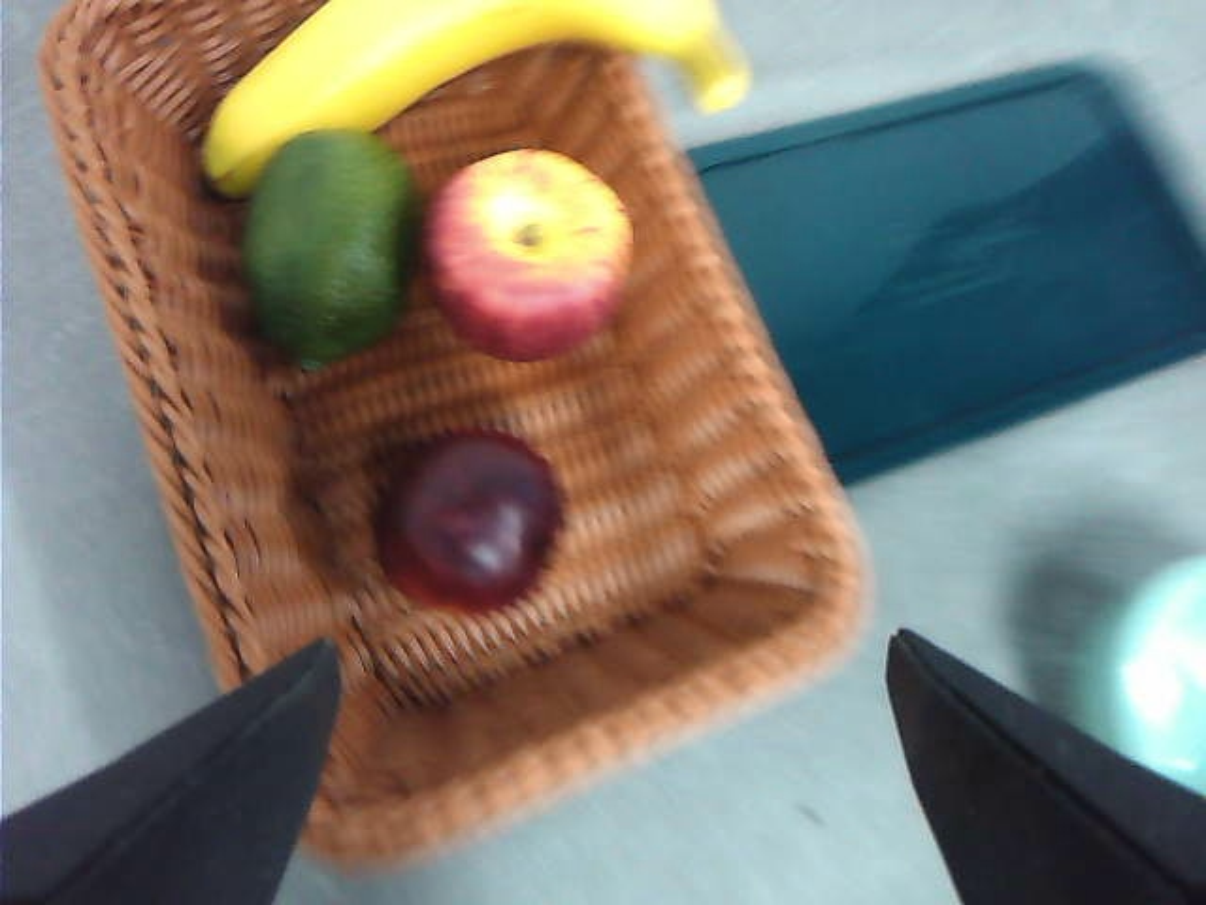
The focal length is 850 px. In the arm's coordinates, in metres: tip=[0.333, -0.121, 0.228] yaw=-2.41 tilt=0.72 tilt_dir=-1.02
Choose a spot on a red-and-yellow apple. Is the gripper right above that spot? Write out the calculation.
Red-and-yellow apple: pixel (530, 234)
Spot straight below the gripper: (547, 714)
Gap right in the picture ≈ -0.012 m
Gap up in the picture ≈ 0.145 m
Picture right, in the arm's axes = (cos(yaw), sin(yaw)) = (cos(-2.41), sin(-2.41)) = (-0.744, -0.668)
Picture up, in the arm's axes = (-sin(yaw), cos(yaw)) = (0.668, -0.744)
Move = gap right × picture right + gap up × picture up = -0.012 × (-0.744, -0.668) + 0.145 × (0.668, -0.744) = (0.106, -0.100) m
Goal = tip + move = (0.333, -0.121) + (0.106, -0.100) = (0.439, -0.221) m
Length of the move = √(0.106² + (-0.100)²) = 0.146 m
Lined up (within 0.02 m)? 0.146 ≥ 0.02, so no
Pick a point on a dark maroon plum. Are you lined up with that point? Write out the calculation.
Dark maroon plum: pixel (472, 508)
Spot straight below the gripper: (547, 714)
Gap right in the picture ≈ -0.026 m
Gap up in the picture ≈ 0.057 m
Picture right, in the arm's axes = (cos(yaw), sin(yaw)) = (cos(-2.41), sin(-2.41)) = (-0.744, -0.668)
Picture up, in the arm's axes = (-sin(yaw), cos(yaw)) = (0.668, -0.744)
Move = gap right × picture right + gap up × picture up = -0.026 × (-0.744, -0.668) + 0.057 × (0.668, -0.744) = (0.057, -0.025) m
Goal = tip + move = (0.333, -0.121) + (0.057, -0.025) = (0.390, -0.146) m
Length of the move = √(0.057² + (-0.025)²) = 0.062 m
Lined up (within 0.02 m)? 0.062 ≥ 0.02, so no
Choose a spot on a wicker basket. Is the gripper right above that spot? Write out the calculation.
Wicker basket: pixel (698, 592)
Spot straight below the gripper: (547, 714)
Gap right in the picture ≈ 0.058 m
Gap up in the picture ≈ 0.046 m
Picture right, in the arm's axes = (cos(yaw), sin(yaw)) = (cos(-2.41), sin(-2.41)) = (-0.744, -0.668)
Picture up, in the arm's axes = (-sin(yaw), cos(yaw)) = (0.668, -0.744)
Move = gap right × picture right + gap up × picture up = 0.058 × (-0.744, -0.668) + 0.046 × (0.668, -0.744) = (-0.012, -0.073) m
Goal = tip + move = (0.333, -0.121) + (-0.012, -0.073) = (0.321, -0.194) m
Length of the move = √((-0.012)² + (-0.073)²) = 0.074 m
Lined up (within 0.02 m)? 0.074 ≥ 0.02, so no
